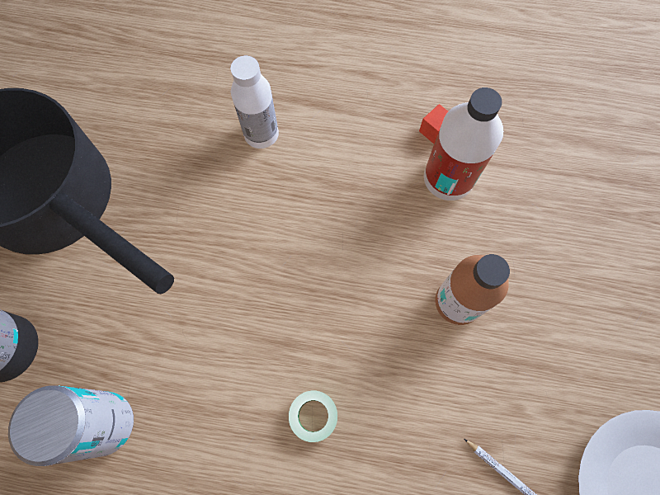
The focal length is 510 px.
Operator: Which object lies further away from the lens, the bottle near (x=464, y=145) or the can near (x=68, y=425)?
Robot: bottle
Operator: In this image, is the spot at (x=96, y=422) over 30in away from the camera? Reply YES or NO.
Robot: NO
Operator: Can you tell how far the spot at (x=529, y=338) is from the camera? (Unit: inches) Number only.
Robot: 22.9
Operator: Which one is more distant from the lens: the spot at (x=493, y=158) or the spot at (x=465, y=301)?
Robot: spot at (x=493, y=158)
